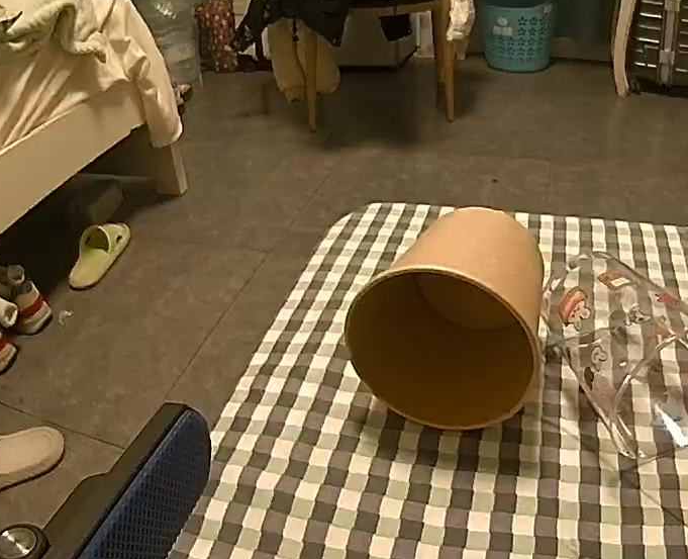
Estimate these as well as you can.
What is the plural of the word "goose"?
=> Geese
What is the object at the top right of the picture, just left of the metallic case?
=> A blue plastic basket
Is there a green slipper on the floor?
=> Yes, near the bed.
So how far away from us is the brown paper cup at column 452, row 316 in this picture? Report lengths in cm. Leave out the unit.
=> 34.1
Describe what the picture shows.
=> A brown paper tub lies on its side on a checked tablecloth beside a clear plastic item with cartoon pictures, in a room with a bed, shoes on a grey floor and a wooden-legged piece of furniture in the background.
